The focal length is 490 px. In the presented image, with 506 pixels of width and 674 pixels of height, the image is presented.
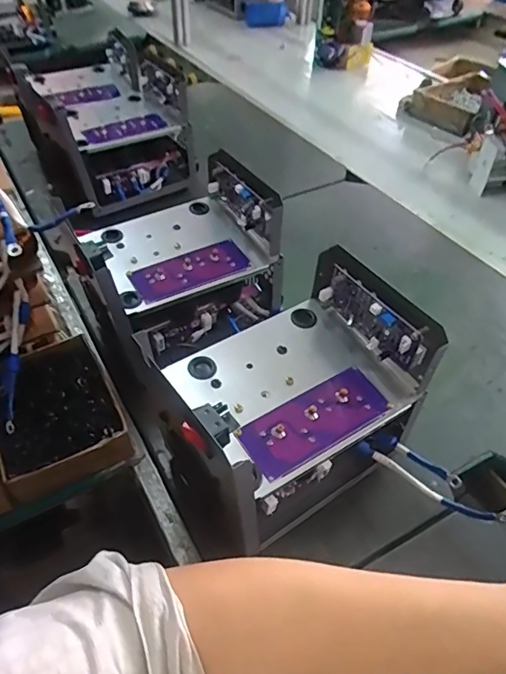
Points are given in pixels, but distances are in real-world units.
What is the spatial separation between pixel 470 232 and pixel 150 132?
575mm

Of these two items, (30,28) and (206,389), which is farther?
(30,28)

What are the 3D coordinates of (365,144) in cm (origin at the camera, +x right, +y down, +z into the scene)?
(25.0, -42.6, 114.2)

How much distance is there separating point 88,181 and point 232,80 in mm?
775

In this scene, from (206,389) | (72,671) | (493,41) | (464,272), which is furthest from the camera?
(493,41)

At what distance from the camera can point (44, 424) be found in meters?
0.537

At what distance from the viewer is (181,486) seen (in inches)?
20.59

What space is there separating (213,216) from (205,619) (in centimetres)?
48.4

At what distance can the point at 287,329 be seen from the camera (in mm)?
495

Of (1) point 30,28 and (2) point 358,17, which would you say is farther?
(1) point 30,28

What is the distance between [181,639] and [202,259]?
41.6 cm

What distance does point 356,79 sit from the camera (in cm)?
144.2

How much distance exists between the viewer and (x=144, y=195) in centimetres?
90.1

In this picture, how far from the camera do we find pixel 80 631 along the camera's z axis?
0.250m

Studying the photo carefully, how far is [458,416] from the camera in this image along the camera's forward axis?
57.6cm

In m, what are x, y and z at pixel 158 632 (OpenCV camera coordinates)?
(-0.052, 0.162, 0.258)

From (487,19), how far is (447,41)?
0.629 feet

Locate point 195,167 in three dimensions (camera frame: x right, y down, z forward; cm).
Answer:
(-11.1, -31.9, 95.3)

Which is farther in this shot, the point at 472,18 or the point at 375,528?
the point at 472,18

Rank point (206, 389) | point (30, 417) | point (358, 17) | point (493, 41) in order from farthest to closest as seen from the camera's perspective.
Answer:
point (493, 41), point (358, 17), point (30, 417), point (206, 389)

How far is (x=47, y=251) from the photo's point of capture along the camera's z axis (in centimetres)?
81.5

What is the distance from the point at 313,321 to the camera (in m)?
0.502

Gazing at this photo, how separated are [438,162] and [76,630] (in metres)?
1.040
